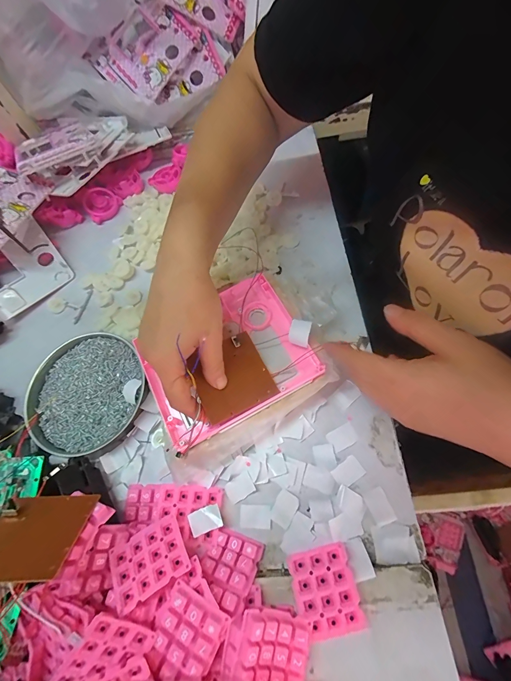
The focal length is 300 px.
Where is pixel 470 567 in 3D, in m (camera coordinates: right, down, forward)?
(0.554, 0.585, 0.774)

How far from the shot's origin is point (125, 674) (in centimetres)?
20.9

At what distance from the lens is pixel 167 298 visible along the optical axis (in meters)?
0.232

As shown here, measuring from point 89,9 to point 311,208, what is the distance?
398 mm

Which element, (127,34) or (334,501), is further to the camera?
(127,34)

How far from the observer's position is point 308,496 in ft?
0.954

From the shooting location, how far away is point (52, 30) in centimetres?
43.3

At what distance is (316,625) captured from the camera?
24.1 cm

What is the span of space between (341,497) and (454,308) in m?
0.195

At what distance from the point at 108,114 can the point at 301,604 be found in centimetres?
68.5

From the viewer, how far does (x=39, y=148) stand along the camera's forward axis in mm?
468

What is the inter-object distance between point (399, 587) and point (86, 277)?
491 mm

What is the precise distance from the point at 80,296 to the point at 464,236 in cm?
43.1

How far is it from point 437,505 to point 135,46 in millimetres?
882

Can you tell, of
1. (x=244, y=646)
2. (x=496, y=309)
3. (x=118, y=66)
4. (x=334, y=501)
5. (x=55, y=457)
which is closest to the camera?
(x=496, y=309)

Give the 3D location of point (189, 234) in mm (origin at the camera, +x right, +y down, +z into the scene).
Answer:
(-54, -85, 242)

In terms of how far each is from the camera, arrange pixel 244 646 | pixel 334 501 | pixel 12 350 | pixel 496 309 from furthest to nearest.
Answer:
pixel 12 350
pixel 334 501
pixel 244 646
pixel 496 309

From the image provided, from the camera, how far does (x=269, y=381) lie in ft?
0.979

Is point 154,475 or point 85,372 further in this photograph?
point 85,372

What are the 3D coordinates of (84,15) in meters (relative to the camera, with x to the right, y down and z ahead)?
(-0.231, -0.439, 0.406)

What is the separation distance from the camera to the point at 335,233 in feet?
1.322

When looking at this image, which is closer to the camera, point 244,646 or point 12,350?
point 244,646

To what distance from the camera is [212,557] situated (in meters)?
0.269
